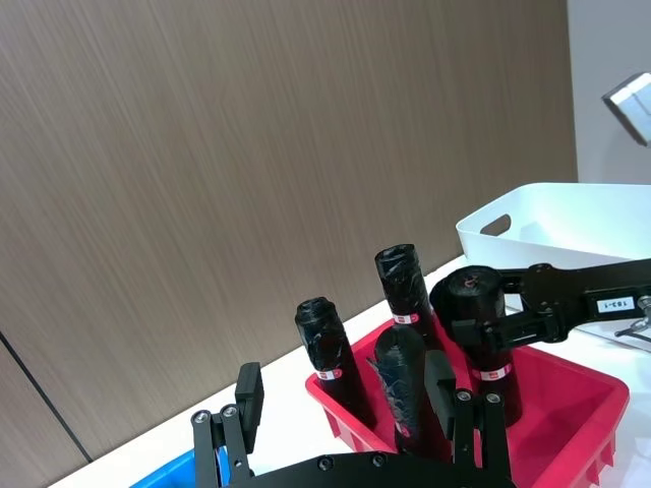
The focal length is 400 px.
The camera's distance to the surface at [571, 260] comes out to 429 mm.
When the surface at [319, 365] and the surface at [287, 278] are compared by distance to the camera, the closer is the surface at [319, 365].
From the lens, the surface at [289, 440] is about 462 mm away.
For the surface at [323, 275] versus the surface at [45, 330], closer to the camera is the surface at [45, 330].
